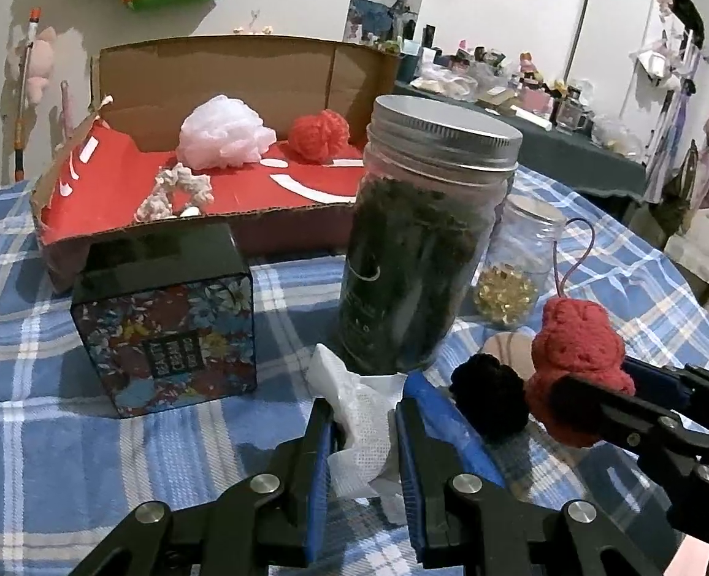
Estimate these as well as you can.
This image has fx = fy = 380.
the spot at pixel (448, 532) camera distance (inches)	2.5
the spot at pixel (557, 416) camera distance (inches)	4.9
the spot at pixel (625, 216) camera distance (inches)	58.2
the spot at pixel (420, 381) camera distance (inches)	6.6
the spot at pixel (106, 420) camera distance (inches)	5.3
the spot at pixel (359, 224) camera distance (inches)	5.9
